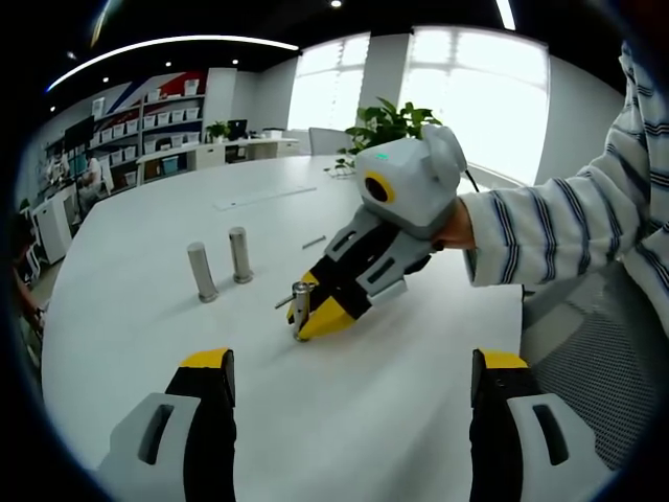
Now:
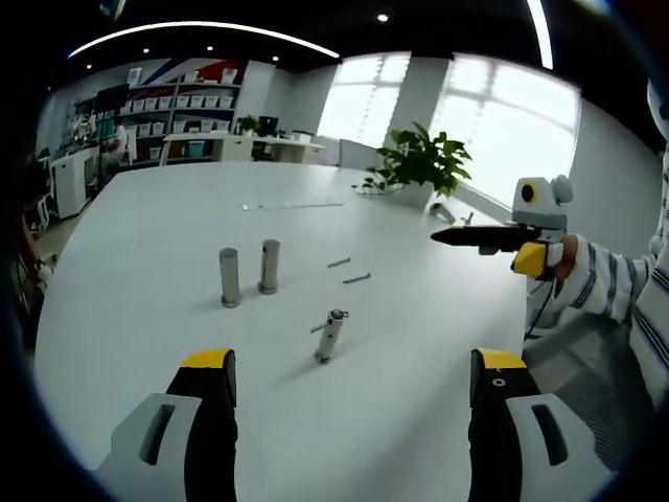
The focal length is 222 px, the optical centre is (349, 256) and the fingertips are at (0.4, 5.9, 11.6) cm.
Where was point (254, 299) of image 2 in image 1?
[231, 290]
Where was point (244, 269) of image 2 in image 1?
[215, 262]
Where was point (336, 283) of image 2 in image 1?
[312, 262]
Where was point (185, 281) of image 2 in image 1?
[164, 287]
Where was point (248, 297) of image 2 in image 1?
[225, 290]
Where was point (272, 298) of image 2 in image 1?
[248, 286]
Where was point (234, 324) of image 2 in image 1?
[213, 318]
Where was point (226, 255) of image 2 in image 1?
[194, 251]
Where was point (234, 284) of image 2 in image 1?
[207, 278]
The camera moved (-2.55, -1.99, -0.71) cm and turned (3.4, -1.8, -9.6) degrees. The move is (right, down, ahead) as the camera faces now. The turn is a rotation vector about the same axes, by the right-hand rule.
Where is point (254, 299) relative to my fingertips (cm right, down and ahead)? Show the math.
In image 1: (231, 290)
Lens distortion: too large to triangulate
Depth by eye ≈ 24.0 cm
Right of the camera ≈ -11.1 cm
Down from the camera ≈ 5.0 cm
Offset = (right, down, depth) - fingertips = (-11.1, 5.0, 24.0) - (0.4, 5.9, 11.6) = (-11.5, -0.9, 12.4) cm
Between the fingers? no
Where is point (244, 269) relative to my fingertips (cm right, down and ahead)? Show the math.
In image 1: (215, 262)
Lens distortion: too large to triangulate
Depth by eye ≈ 28.0 cm
Right of the camera ≈ -14.5 cm
Down from the camera ≈ 1.7 cm
Offset = (right, down, depth) - fingertips = (-14.5, 1.7, 28.0) - (0.4, 5.9, 11.6) = (-14.9, -4.2, 16.4) cm
Between the fingers? no
